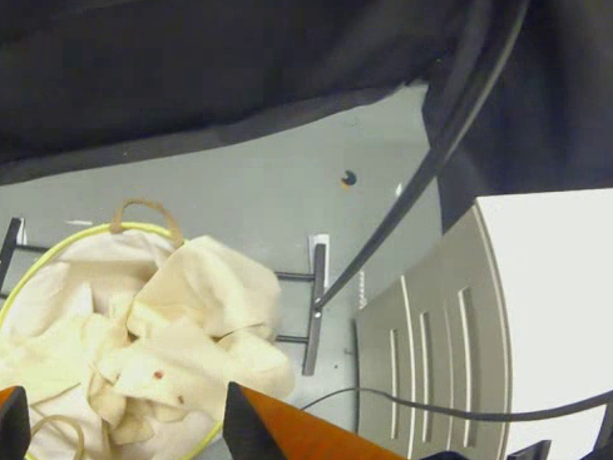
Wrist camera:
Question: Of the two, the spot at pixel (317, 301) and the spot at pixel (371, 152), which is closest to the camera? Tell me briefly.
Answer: Looks like the spot at pixel (317, 301).

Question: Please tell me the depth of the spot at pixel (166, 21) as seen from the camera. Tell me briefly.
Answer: It's roughly 27.2 inches from the lens.

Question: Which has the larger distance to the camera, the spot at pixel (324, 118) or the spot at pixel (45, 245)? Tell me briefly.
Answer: Farther: the spot at pixel (324, 118)

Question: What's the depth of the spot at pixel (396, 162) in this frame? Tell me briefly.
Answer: Estimated at 44.6 inches.

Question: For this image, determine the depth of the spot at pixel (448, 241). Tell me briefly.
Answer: Its depth is about 21.3 inches.

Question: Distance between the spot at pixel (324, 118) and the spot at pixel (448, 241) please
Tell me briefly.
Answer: It comes to 28.3 inches.

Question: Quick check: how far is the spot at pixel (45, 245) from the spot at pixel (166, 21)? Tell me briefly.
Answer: Close to 27.7 inches.

